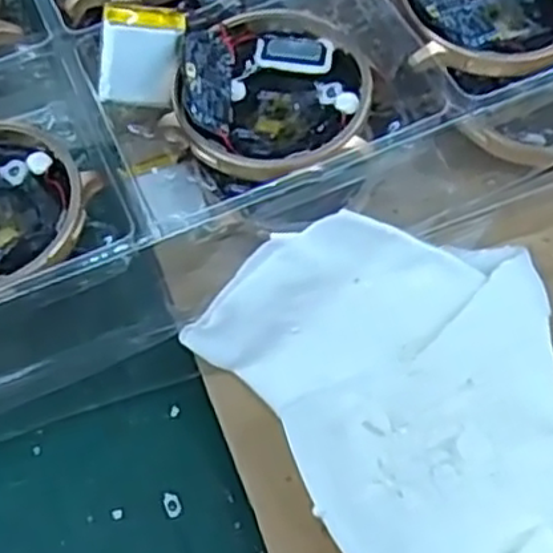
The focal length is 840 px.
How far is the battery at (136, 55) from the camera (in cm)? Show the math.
Opposite edges: (143, 5), (143, 106)
True size ≈ 2.3 cm
Apparent size = 106 - 5 = 101 px
Distance = focal length * true size / apparent size = 840 * 2.3 / 101 = 19.1 cm
